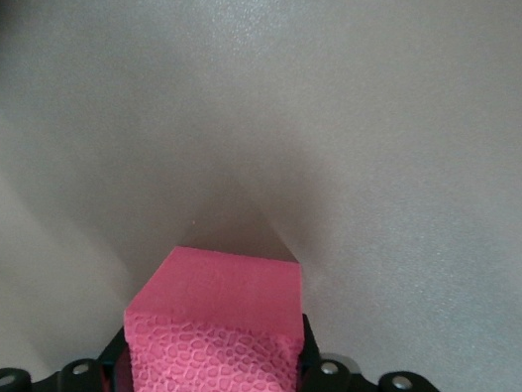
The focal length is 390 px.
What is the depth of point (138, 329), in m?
0.128
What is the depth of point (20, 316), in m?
0.207
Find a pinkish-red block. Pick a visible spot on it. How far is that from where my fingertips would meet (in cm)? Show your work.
Where the fingertips would meet: at (217, 346), depth ≈ 16.4 cm
Pinkish-red block: at (213, 326), depth ≈ 12.6 cm
Ahead = object depth − fingertip depth = 12.6 − 16.4 = -3.8 cm
Right of the fingertips ≈ 0.1 cm
Down from the fingertips ≈ -2.1 cm
Total distance = √(ahead² + right² + down²) = √((-3.8)² + 0.1² + (-2.1)²) = 4.3 cm
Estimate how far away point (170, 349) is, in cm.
12.8
